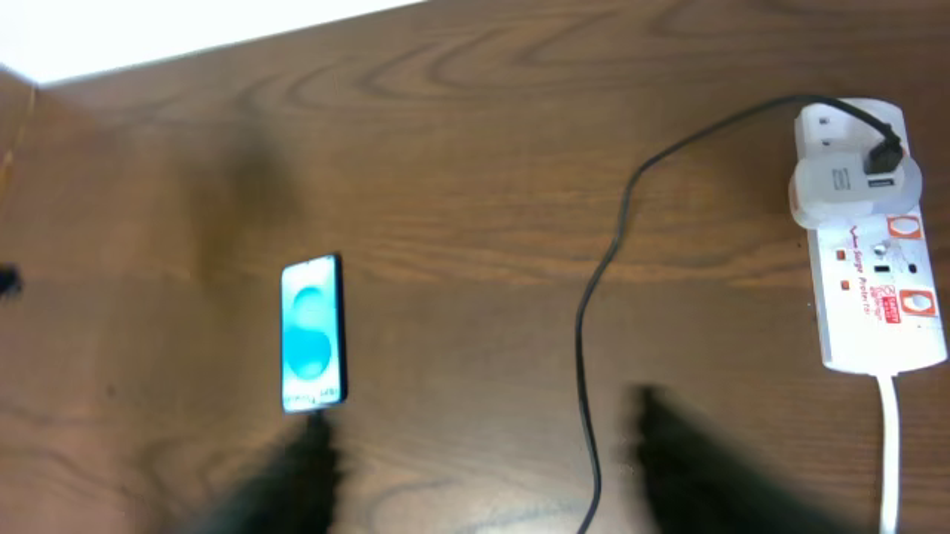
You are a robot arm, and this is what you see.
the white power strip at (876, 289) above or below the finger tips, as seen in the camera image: above
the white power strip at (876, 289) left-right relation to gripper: right
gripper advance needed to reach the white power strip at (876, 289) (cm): 22
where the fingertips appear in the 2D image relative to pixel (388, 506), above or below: above
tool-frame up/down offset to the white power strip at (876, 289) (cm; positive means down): 8
